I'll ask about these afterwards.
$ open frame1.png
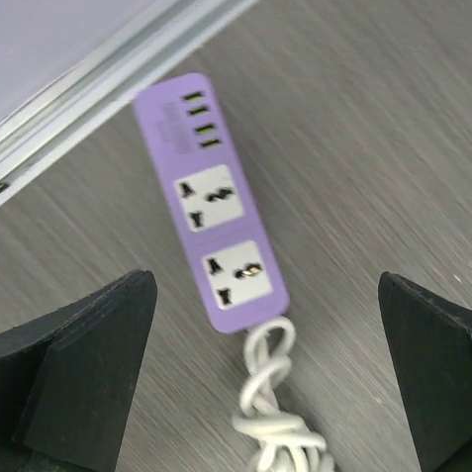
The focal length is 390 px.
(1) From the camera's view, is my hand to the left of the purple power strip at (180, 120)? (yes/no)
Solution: No.
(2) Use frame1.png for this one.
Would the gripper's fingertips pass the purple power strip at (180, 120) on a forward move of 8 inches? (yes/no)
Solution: Yes.
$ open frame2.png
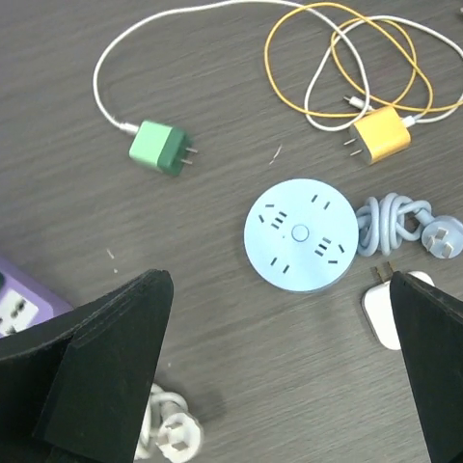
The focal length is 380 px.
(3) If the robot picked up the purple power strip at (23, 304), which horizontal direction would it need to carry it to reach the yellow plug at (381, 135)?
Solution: right
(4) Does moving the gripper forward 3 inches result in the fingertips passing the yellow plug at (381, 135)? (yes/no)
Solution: No.
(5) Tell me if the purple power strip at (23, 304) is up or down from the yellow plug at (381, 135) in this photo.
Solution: down
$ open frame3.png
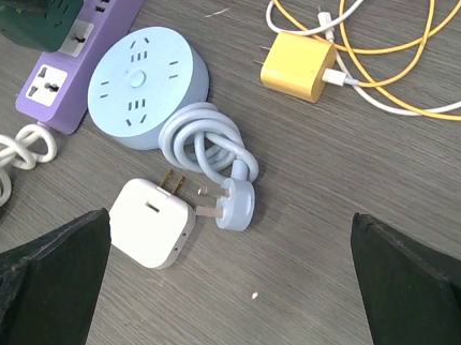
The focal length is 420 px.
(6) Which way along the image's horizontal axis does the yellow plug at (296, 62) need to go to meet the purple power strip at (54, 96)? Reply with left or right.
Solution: left
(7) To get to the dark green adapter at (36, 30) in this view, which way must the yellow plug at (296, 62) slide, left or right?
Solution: left
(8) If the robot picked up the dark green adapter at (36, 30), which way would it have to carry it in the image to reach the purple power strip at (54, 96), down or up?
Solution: down
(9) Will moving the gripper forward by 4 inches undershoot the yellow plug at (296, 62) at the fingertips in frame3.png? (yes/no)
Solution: Yes.
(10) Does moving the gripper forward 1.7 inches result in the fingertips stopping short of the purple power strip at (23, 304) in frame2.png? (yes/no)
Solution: Yes.
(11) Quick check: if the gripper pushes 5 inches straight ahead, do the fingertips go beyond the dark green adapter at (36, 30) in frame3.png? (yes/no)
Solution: No.
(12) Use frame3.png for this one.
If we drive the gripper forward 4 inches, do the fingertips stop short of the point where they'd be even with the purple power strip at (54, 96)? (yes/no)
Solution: Yes.
